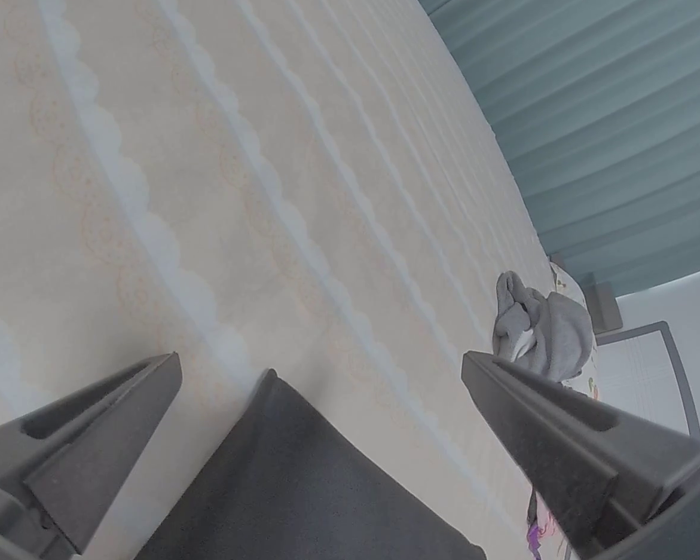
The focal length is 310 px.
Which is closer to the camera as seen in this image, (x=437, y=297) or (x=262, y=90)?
(x=262, y=90)

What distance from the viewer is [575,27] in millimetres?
842

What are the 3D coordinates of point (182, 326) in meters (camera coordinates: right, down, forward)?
(-0.070, 0.022, 0.123)

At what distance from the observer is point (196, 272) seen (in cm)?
13.1

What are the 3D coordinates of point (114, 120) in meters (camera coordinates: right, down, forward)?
(-0.107, -0.068, 0.104)

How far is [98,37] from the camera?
9.5 cm

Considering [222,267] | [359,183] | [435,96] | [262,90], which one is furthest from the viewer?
[435,96]

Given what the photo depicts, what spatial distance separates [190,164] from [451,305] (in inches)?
11.01

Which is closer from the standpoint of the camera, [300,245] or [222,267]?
[222,267]

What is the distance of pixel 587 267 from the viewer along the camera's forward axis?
141.7 centimetres

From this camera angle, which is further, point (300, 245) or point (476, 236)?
point (476, 236)

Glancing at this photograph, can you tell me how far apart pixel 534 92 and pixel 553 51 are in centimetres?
19.9

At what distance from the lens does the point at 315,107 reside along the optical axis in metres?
0.218

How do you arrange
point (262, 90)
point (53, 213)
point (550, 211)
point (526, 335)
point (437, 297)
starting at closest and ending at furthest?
point (53, 213)
point (262, 90)
point (437, 297)
point (526, 335)
point (550, 211)

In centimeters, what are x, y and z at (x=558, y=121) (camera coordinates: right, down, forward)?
(93.8, -64.2, 110.3)

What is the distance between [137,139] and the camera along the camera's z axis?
0.371ft

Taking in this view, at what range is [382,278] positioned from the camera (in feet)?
0.784

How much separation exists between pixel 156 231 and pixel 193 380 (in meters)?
0.066

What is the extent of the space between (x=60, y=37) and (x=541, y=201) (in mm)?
1669

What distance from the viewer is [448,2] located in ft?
3.266

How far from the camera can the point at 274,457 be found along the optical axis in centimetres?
13.4

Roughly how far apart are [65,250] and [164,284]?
0.139 feet

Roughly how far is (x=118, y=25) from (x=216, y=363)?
0.606 feet
